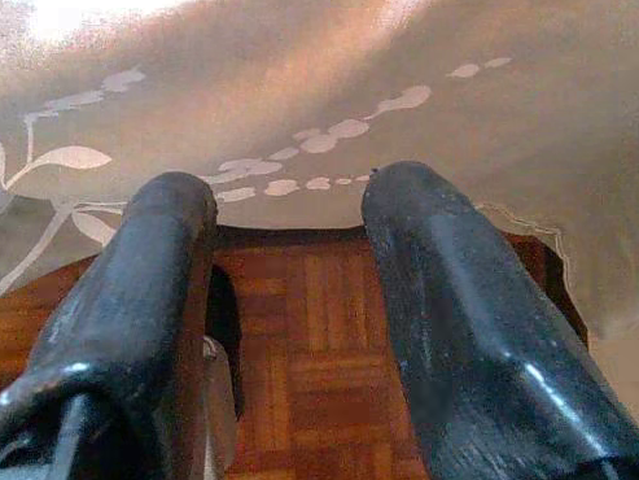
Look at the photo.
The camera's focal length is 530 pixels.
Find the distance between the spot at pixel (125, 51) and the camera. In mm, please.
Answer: Approx. 134 mm.
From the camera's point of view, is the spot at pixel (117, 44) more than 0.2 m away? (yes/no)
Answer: No.
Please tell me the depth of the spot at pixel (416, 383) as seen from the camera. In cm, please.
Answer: Approx. 7 cm.
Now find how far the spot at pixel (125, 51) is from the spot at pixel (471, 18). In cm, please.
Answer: Approx. 10 cm.
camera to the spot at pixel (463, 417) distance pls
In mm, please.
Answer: Approx. 62 mm.
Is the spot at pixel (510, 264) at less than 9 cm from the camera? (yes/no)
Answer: Yes.
